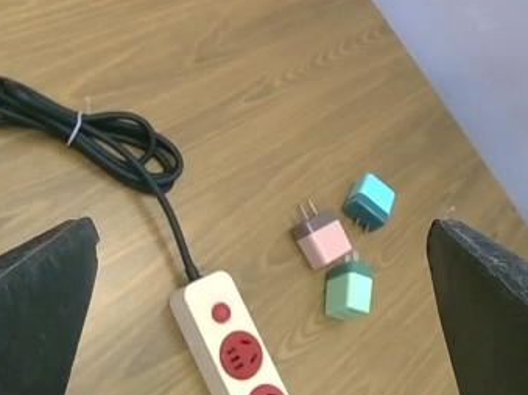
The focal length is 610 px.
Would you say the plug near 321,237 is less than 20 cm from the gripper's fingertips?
No

